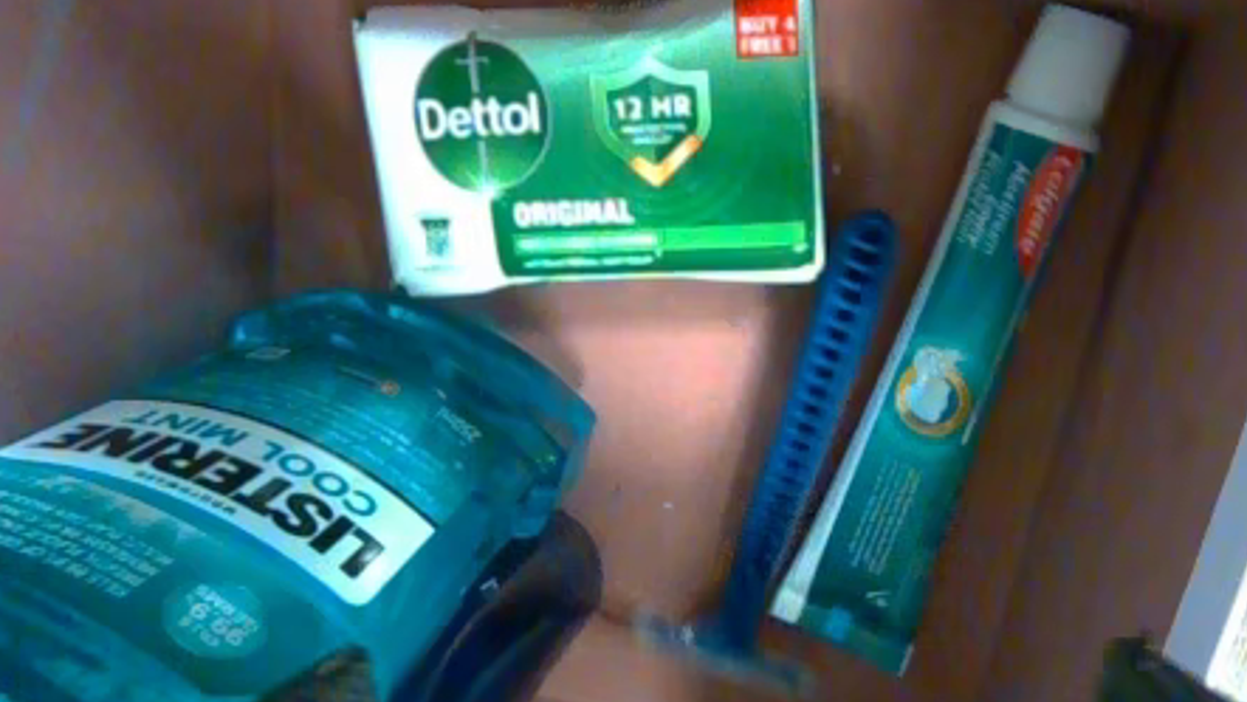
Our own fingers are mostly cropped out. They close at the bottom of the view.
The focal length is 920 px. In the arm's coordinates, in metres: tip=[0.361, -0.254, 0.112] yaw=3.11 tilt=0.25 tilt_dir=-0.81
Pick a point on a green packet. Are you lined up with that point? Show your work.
Green packet: at (593, 136)
Spot straight below the gripper: (831, 382)
Error right in the picture ≈ -0.044 m
Error up in the picture ≈ 0.053 m
Picture right, in the arm's axes = (cos(yaw), sin(yaw)) = (cos(3.11), sin(3.11)) = (-1.000, 0.032)
Picture up, in the arm's axes = (-sin(yaw), cos(yaw)) = (-0.032, -1.000)
Move = error right × picture right + error up × picture up = -0.044 × (-1.000, 0.032) + 0.053 × (-0.032, -1.000) = (0.042, -0.054) m
Goal = tip + move = (0.361, -0.254) + (0.042, -0.054) = (0.403, -0.308) m
Distance to move = √(0.042² + (-0.054)²) = 0.068 m
Lined up (within 0.02 m)? 0.068 ≥ 0.02, so no
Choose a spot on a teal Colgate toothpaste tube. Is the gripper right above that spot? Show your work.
Teal Colgate toothpaste tube: at (859, 579)
Spot straight below the gripper: (831, 382)
Error right in the picture ≈ 0.008 m
Error up in the picture ≈ -0.046 m
Picture right, in the arm's axes = (cos(yaw), sin(yaw)) = (cos(3.11), sin(3.11)) = (-1.000, 0.032)
Picture up, in the arm's axes = (-sin(yaw), cos(yaw)) = (-0.032, -1.000)
Move = error right × picture right + error up × picture up = 0.008 × (-1.000, 0.032) + (-0.046) × (-0.032, -1.000) = (-0.007, 0.046) m
Goal = tip + move = (0.361, -0.254) + (-0.007, 0.046) = (0.354, -0.208) m
Distance to move = √((-0.007)² + 0.046²) = 0.047 m
Lined up (within 0.02 m)? 0.047 ≥ 0.02, so no
